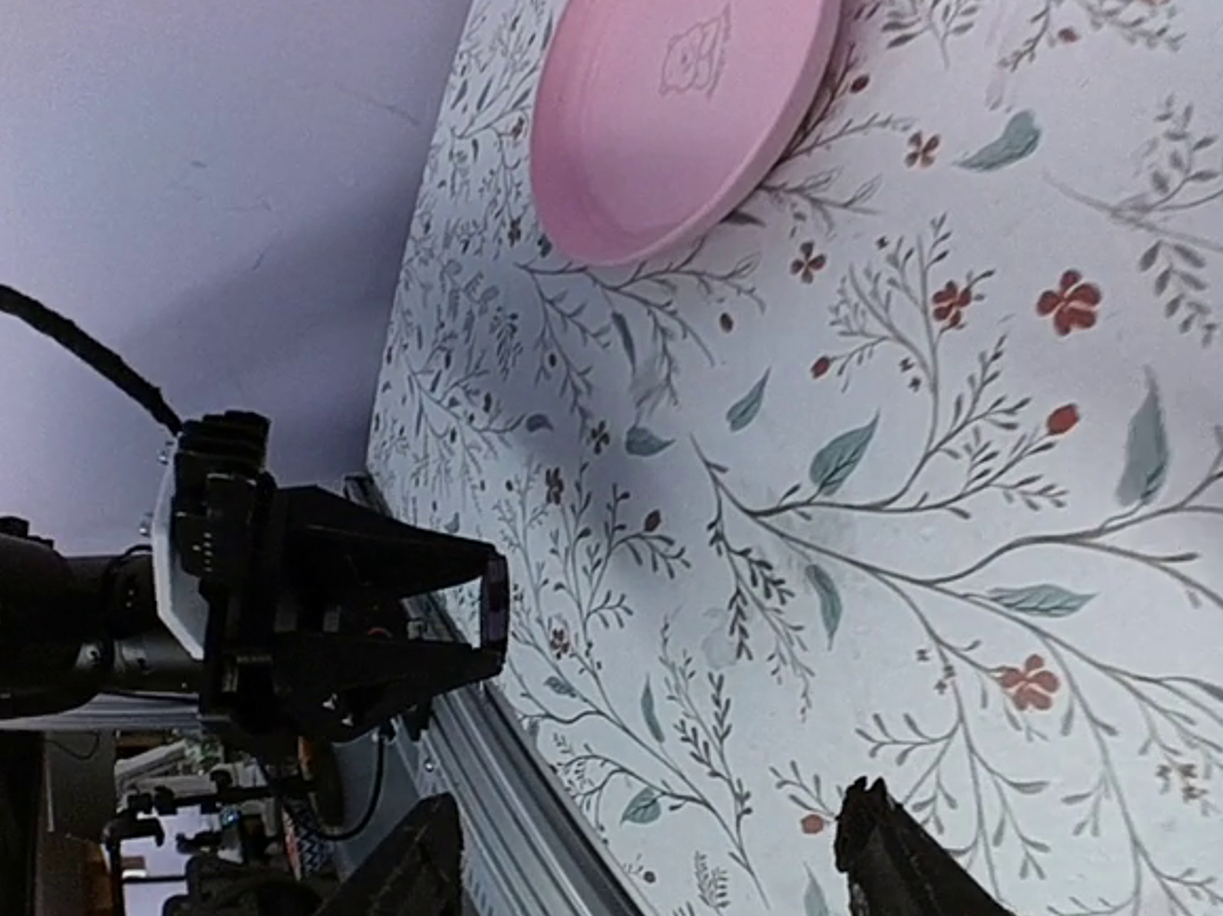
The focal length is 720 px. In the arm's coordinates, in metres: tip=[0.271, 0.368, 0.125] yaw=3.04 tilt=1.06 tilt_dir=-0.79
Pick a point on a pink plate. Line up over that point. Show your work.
Pink plate: at (688, 62)
Spot straight below the gripper: (1020, 697)
Error right in the picture ≈ -0.105 m
Error up in the picture ≈ 0.245 m
Picture right, in the arm's axes = (cos(yaw), sin(yaw)) = (cos(3.04), sin(3.04)) = (-0.995, 0.101)
Picture up, in the arm's axes = (-sin(yaw), cos(yaw)) = (-0.101, -0.995)
Move = error right · picture right + error up · picture up = -0.105 · (-0.995, 0.101) + 0.245 · (-0.101, -0.995) = (0.080, -0.254) m
Goal = tip + move = (0.271, 0.368) + (0.080, -0.254) = (0.351, 0.114) m
Distance to move = √(0.080² + (-0.254)²) = 0.266 m
Already lined up (within 0.02 m)? 0.266 ≥ 0.02, so no
